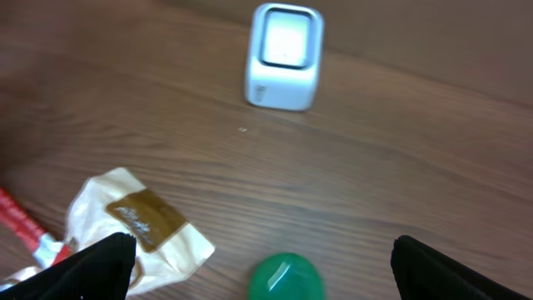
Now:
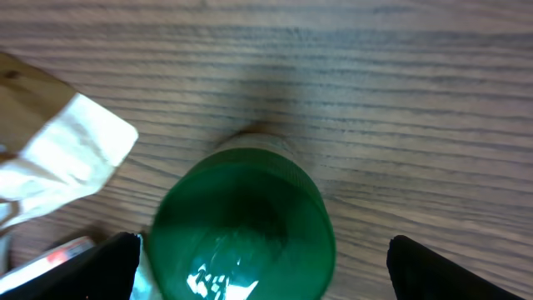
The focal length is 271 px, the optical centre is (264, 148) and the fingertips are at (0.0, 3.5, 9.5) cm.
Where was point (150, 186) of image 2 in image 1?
[212, 282]
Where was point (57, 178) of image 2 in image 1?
[171, 266]
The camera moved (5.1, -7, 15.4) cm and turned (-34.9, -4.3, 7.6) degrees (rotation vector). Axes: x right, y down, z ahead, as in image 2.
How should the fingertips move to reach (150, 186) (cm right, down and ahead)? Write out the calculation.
Match in image 1: (212, 282)
Lens distortion: small
Without the rotation = (212, 282) rotated by (34.9, 4.3, -7.6) degrees = (243, 111)
Parallax in x = 243 - 150 = 93 px
Pixels from centre = 243 - 264 = -21 px
Depth = (focal length * move right - pixels from centre * move ahead) / parallax = (271 * 5.1 - (-21) * 15.4) / 93 = (1382.1 - (-323.4)) / 93 = 1705.5 / 93 = 18.3 cm
Right of the camera = (x - centre x) * depth / focal length = (150 - 264) * 18.3 / 271 = -7.7 cm
Down from the camera = (y - centre y) * depth / focal length = (186 - 148) * 18.3 / 271 = 2.6 cm
From the fingertips = (right, down, depth) - fingertips = (-7.7, 2.6, 18.3) - (0.0, 3.5, 9.5) = (-7.7, -0.9, 8.8) cm
Between the fingers? no
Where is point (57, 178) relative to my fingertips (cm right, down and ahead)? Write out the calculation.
Match in image 1: (171, 266)
Lens distortion: small
Without the rotation = (171, 266) rotated by (34.9, 4.3, -7.6) degrees = (204, 102)
Parallax in x = 204 - 57 = 147 px
Pixels from centre = 204 - 264 = -60 px
Depth = (focal length * move right - pixels from centre * move ahead) / parallax = (271 * 5.1 - (-60) * 15.4) / 147 = (1382.1 - (-924)) / 147 = 2306.1 / 147 = 15.7 cm
Right of the camera = (x - centre x) * depth / focal length = (57 - 264) * 15.7 / 271 = -12.0 cm
Down from the camera = (y - centre y) * depth / focal length = (178 - 148) * 15.7 / 271 = 1.7 cm
From the fingertips = (right, down, depth) - fingertips = (-12.0, 1.7, 15.7) - (0.0, 3.5, 9.5) = (-12.0, -1.8, 6.2) cm
Between the fingers? no
